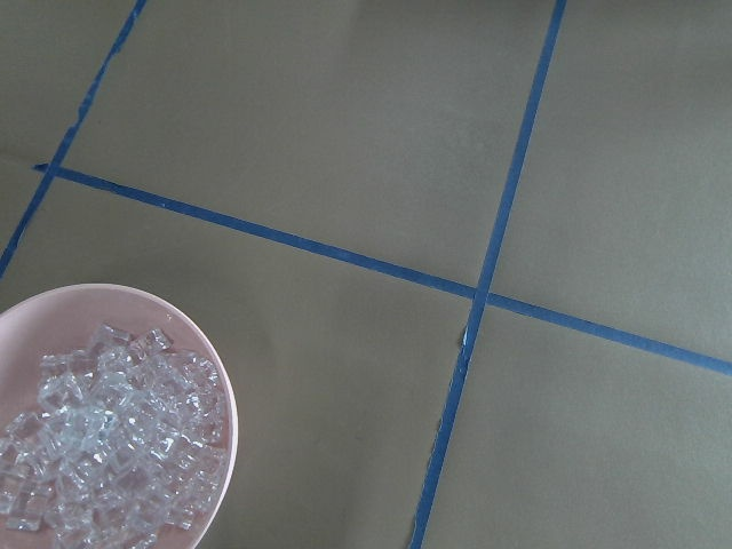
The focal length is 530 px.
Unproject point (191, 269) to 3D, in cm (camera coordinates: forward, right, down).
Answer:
(45.5, -15.1, -0.3)

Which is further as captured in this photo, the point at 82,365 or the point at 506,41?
the point at 506,41

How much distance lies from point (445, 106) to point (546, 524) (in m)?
0.36

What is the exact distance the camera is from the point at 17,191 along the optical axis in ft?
1.57

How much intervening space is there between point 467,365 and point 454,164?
0.18 m

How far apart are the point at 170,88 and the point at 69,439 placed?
323mm

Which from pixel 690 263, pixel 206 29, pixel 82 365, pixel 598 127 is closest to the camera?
pixel 82 365

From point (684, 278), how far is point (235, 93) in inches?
17.00

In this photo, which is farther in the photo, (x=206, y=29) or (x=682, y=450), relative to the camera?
(x=206, y=29)

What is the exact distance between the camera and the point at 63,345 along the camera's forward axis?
0.40 metres

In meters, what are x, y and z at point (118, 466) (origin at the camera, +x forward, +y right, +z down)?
(0.370, -0.175, 0.136)

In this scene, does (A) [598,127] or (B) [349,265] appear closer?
(B) [349,265]

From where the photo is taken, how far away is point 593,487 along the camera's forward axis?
39.9cm

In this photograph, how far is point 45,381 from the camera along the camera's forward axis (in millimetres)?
388

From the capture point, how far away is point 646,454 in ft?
1.33

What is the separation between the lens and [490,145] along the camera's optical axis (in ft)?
1.57

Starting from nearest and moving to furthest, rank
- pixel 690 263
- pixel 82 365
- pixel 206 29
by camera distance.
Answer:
1. pixel 82 365
2. pixel 690 263
3. pixel 206 29

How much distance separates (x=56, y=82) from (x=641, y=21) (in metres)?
0.57

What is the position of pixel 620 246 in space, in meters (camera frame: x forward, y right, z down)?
(0.450, 0.215, -0.022)

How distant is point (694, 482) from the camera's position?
0.40 meters

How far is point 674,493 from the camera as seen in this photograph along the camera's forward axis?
0.40 metres

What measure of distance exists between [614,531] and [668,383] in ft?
0.40

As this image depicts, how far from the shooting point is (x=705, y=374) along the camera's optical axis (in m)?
0.42
